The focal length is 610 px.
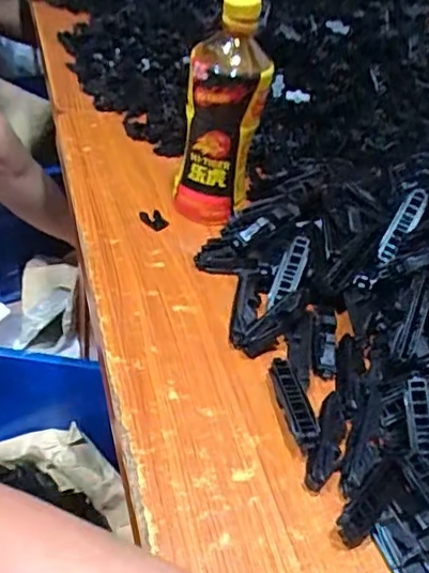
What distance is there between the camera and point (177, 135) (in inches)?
26.94

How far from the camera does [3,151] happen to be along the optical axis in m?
0.933

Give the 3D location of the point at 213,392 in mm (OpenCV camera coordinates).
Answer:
(-1, 79, 444)

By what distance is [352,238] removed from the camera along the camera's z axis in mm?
538

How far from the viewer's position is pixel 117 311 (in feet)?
1.628

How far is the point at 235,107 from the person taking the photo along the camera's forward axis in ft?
1.708

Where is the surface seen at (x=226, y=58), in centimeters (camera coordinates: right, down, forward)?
(1.0, -18.8, 51.3)

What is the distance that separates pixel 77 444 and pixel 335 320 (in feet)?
1.588

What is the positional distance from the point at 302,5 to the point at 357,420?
48.9 centimetres

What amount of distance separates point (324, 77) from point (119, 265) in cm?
34.3

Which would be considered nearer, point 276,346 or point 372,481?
point 372,481

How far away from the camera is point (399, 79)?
2.348ft

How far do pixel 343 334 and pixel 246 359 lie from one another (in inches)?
3.40

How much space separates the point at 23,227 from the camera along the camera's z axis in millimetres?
1306

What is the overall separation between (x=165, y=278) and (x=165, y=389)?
12.1 centimetres

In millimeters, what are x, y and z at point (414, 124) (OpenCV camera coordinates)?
(236, -190, 729)

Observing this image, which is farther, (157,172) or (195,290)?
(157,172)

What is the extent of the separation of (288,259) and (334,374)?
111 mm

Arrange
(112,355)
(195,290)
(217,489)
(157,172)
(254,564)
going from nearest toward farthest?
(254,564) → (217,489) → (112,355) → (195,290) → (157,172)

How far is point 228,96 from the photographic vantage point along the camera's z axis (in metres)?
0.518

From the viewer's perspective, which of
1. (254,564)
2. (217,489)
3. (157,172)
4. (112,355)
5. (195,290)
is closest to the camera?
(254,564)

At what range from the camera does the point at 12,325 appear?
110.7 cm

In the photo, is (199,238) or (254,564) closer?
(254,564)
